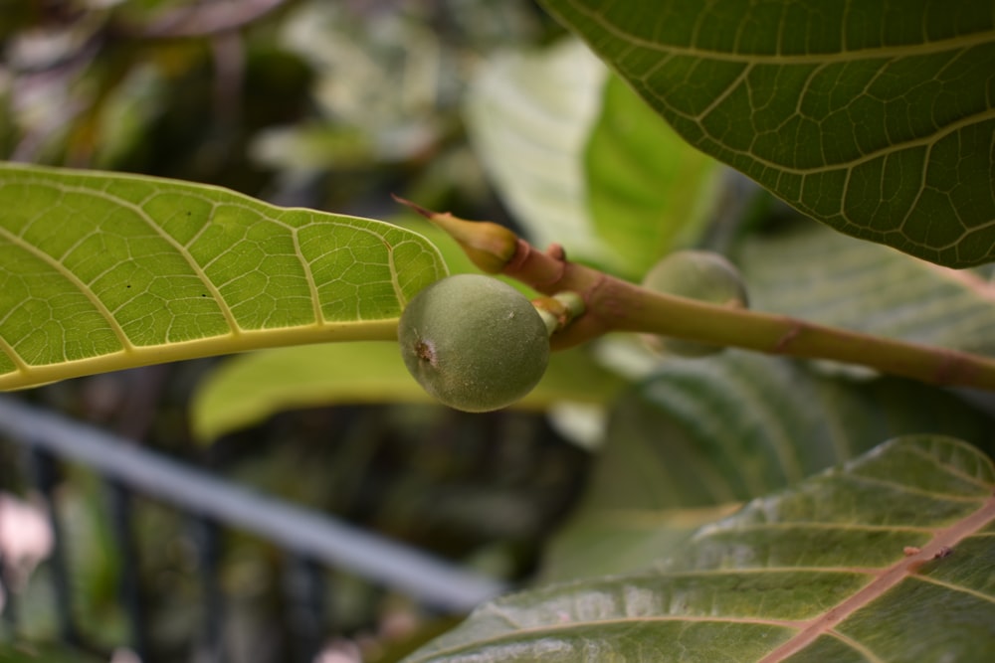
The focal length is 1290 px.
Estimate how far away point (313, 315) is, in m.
0.20
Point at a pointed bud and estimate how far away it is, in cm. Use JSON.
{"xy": [475, 238], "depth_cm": 19.0}
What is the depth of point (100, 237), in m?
0.18
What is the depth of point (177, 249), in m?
0.18
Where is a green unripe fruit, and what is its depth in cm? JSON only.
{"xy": [474, 342], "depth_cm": 18.2}
